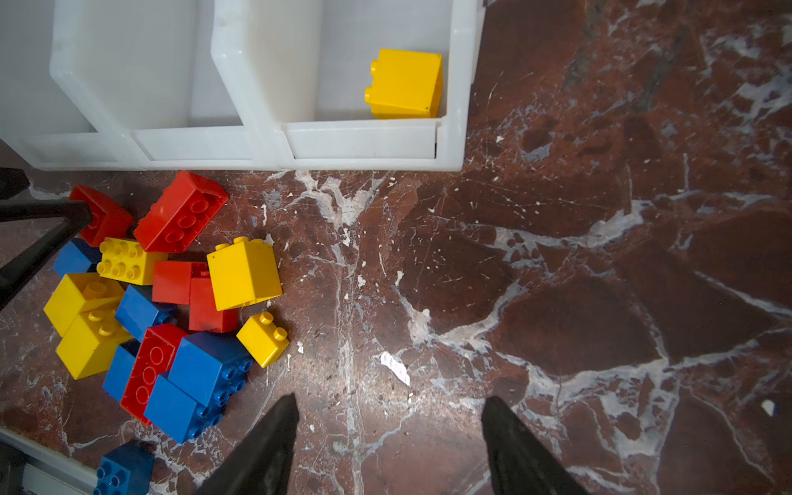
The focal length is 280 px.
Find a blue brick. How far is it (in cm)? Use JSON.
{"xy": [213, 361], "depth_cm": 19.4}
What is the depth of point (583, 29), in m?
0.176
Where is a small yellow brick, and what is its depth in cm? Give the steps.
Position in the image: (262, 337)
Endpoints: (248, 319), (279, 356)
Apparent size = √((279 - 248)² + (356 - 319)²) = 48 px
True size ≈ 3.4 cm
Depth = focal length · true size / apparent size = 280 · 3.4 / 48 = 19.8 cm
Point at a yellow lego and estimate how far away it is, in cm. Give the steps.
Position in the image: (243, 269)
Endpoints: (235, 238), (250, 305)
Apparent size = √((250 - 235)² + (305 - 238)²) = 69 px
True size ≈ 4.5 cm
Depth = focal length · true size / apparent size = 280 · 4.5 / 69 = 18.3 cm
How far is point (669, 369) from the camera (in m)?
0.159
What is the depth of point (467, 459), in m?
0.182
